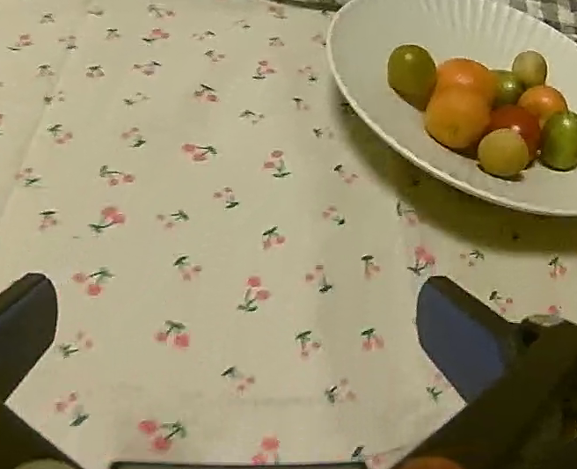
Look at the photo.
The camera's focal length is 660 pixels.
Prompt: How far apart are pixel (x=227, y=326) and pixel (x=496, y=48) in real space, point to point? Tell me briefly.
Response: roughly 284 mm

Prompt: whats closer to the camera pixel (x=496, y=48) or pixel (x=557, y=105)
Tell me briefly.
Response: It's pixel (x=557, y=105).

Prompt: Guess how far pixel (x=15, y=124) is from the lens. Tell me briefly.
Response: 325 mm.

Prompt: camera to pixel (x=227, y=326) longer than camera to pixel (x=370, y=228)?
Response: no

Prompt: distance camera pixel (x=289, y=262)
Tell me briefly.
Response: 303 mm, roughly.

